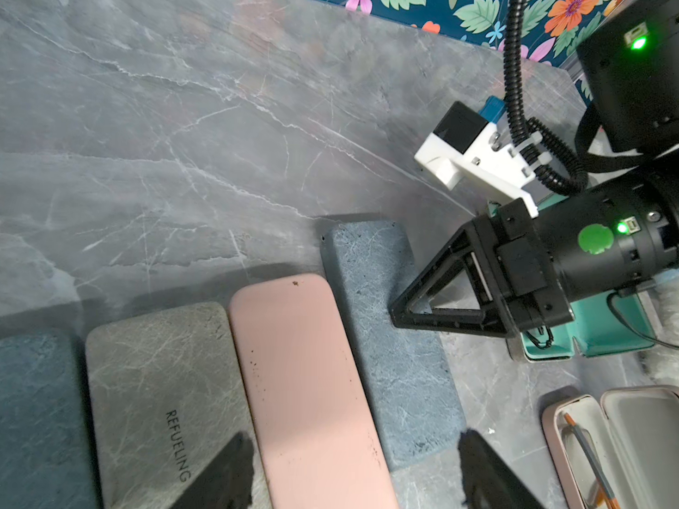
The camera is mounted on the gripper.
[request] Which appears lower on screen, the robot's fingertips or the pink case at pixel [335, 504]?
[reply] the pink case at pixel [335, 504]
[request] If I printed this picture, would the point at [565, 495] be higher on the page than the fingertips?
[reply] no
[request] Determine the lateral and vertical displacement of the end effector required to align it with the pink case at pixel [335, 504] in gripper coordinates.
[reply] left 2 cm, down 10 cm
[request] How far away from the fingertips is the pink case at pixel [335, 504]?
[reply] 11 cm
